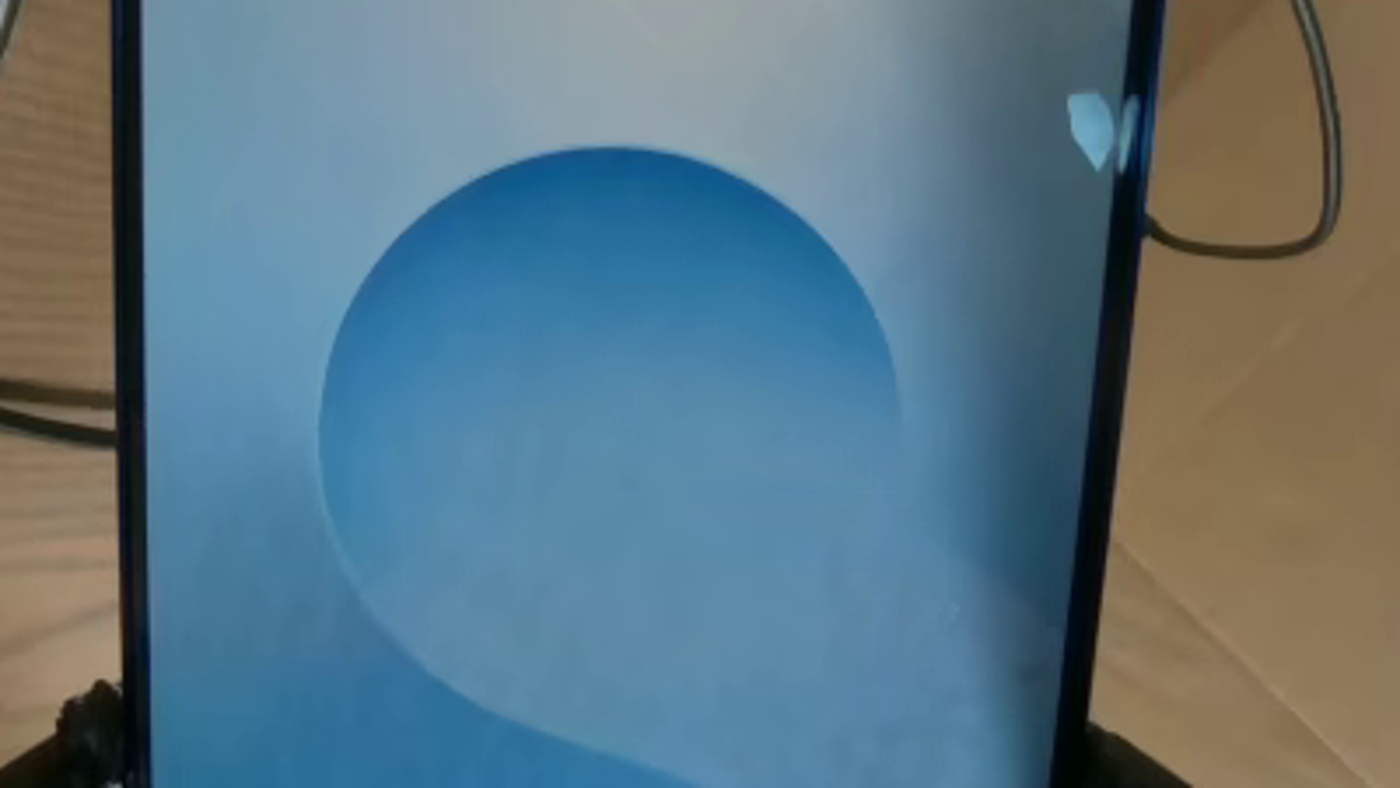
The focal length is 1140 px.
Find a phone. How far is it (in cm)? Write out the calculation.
Location: (638, 61)
Opposite edges: (124, 390), (1121, 390)
Apparent size = 1121 − 124 = 997 px
Physical size ≈ 7.4 cm
Depth = focal length × physical size / apparent size = 1140 × 7.4 / 997 = 8.5 cm
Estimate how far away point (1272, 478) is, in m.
0.739
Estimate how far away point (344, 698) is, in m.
0.088
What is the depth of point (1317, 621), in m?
0.723
